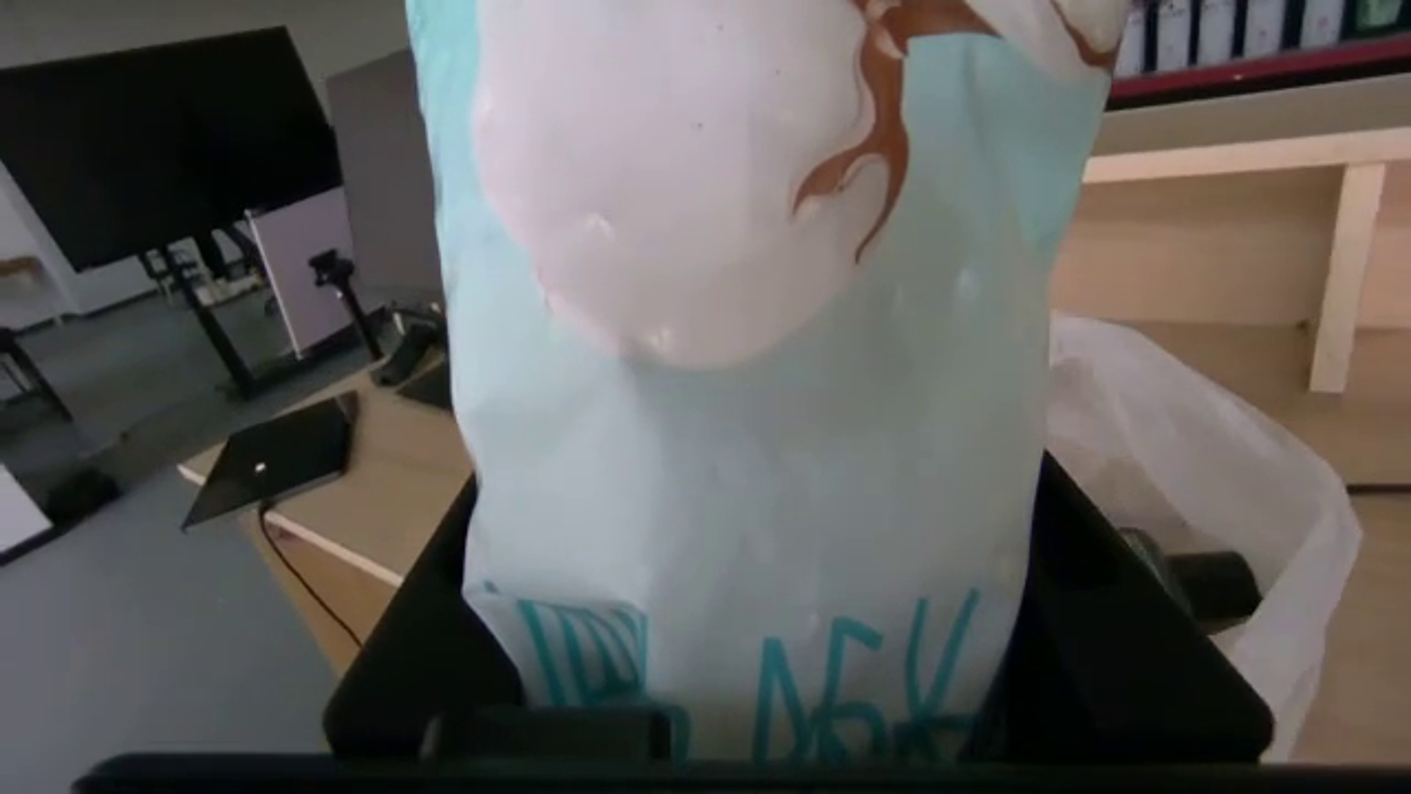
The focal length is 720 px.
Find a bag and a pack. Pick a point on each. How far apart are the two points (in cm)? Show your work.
Bag: at (1202, 475), depth: about 34.7 cm
Pack: at (750, 376), depth: about 6.1 cm
Difference across the image: about 24.1 cm
Depth difference = 34.7 - 6.1 = 28.6 cm
Straight-line distance = sqrt(difference across the image^2 + depth difference^2) = sqrt(24.1^2 + 28.6^2) = 37.4 cm
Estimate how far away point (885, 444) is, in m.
0.064
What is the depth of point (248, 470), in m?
0.756
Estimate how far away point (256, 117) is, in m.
2.653
